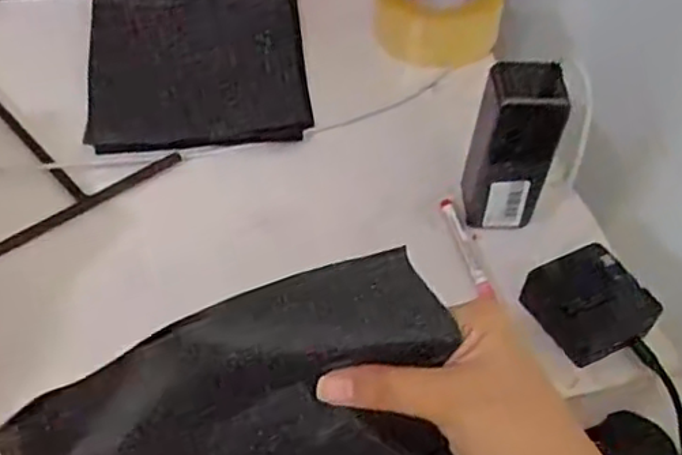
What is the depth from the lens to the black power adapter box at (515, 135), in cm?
60.4
